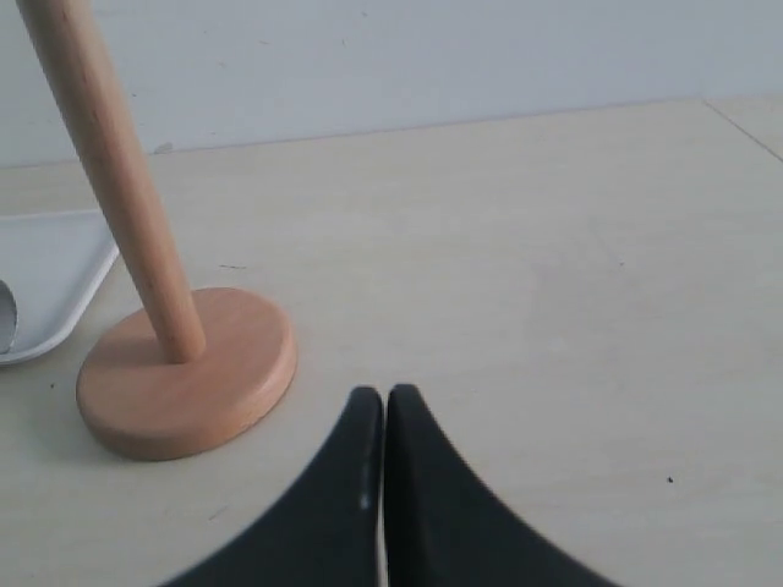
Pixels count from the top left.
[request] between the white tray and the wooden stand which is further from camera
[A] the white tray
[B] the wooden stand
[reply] A
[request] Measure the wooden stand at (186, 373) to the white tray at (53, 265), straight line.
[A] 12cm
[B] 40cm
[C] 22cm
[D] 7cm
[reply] C
